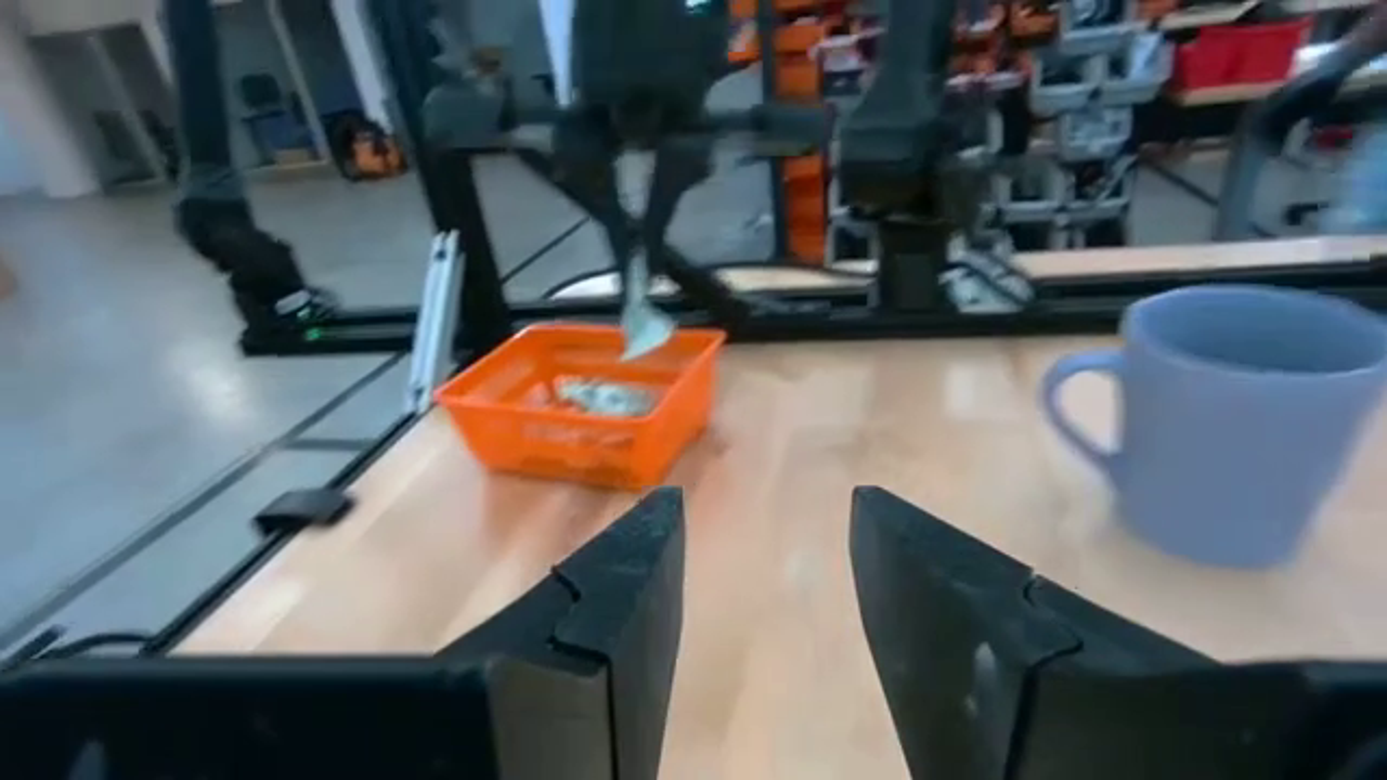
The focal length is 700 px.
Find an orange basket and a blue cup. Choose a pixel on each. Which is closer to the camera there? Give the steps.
Orange basket: pixel (532, 436), depth ≈ 40.6 cm
Blue cup: pixel (1229, 451), depth ≈ 26.8 cm
Comparison: 26.8 < 40.6
Answer: blue cup
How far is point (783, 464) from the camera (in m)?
0.408
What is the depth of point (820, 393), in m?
0.476
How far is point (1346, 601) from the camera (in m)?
0.274
